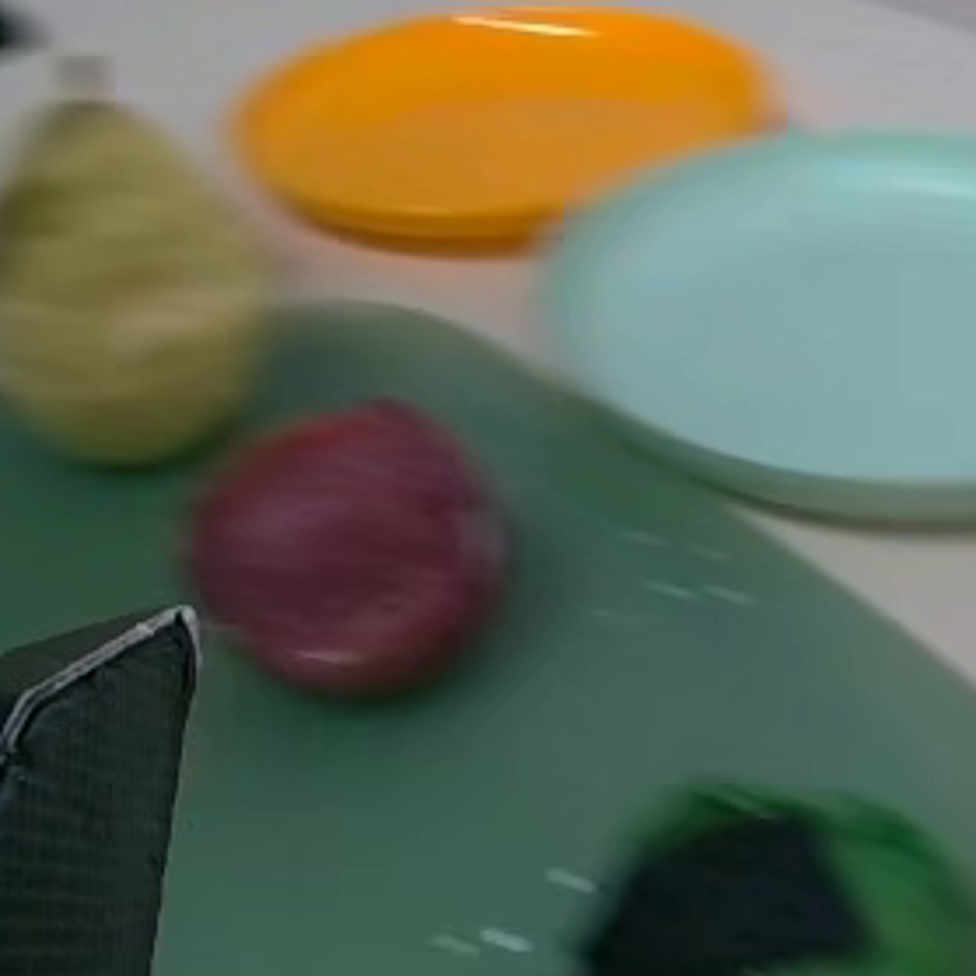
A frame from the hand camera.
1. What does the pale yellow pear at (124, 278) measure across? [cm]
approx. 7.3 centimeters
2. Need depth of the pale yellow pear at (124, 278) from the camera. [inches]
approx. 12.4 inches
